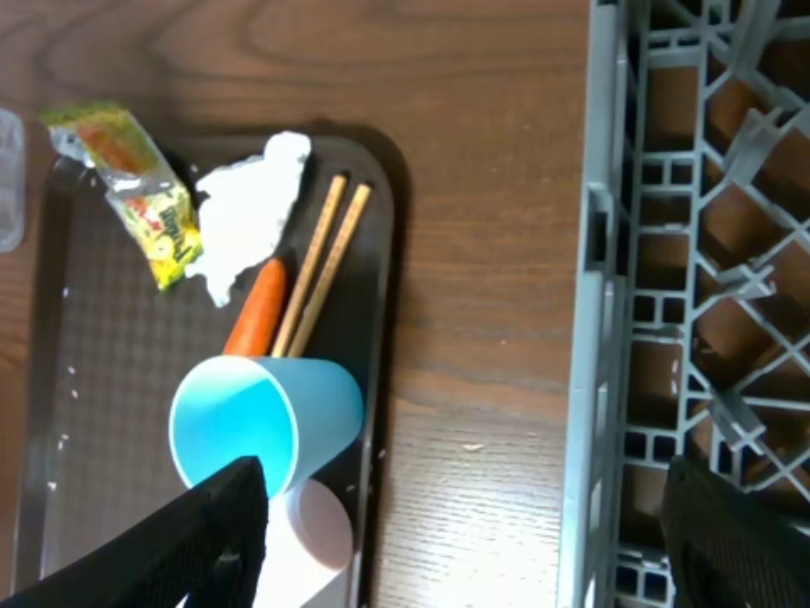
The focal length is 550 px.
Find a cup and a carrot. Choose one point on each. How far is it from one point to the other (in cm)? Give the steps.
Cup: pixel (269, 407), depth: about 32.3 cm
Carrot: pixel (260, 313), depth: about 33.5 cm
Difference across the image: about 5.6 cm
Depth difference = 33.5 - 32.3 = 1.2 cm
Total distance = sqrt(difference across the image^2 + depth difference^2) = sqrt(5.6^2 + 1.2^2) = 5.7 cm
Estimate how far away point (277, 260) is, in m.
0.338
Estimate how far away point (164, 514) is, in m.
0.072
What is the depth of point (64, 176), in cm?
41.3
